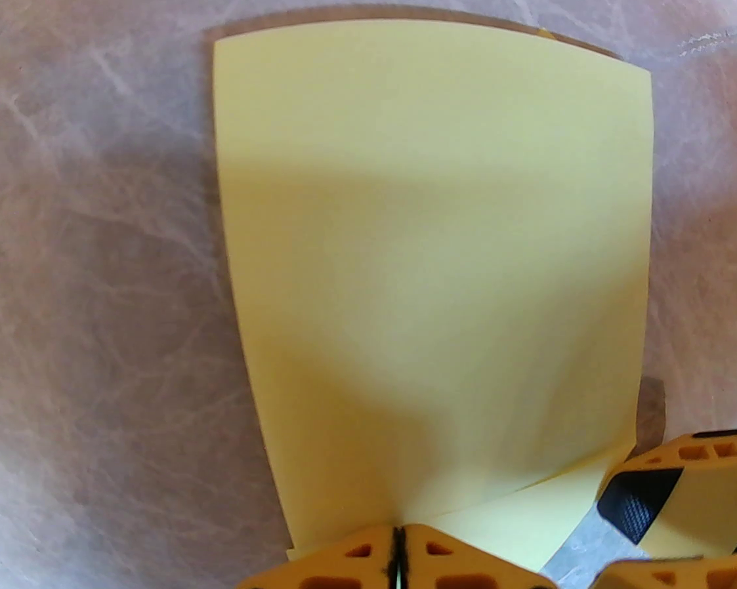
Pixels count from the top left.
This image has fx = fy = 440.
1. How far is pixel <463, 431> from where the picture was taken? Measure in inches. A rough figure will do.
Roughly 3 in.
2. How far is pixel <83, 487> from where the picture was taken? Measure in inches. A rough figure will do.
Roughly 3 in.
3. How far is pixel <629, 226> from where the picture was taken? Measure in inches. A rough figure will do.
Roughly 4 in.
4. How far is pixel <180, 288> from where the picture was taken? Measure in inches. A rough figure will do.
Roughly 3 in.
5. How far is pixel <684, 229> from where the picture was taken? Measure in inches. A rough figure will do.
Roughly 4 in.
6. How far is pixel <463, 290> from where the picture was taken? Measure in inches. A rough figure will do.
Roughly 3 in.
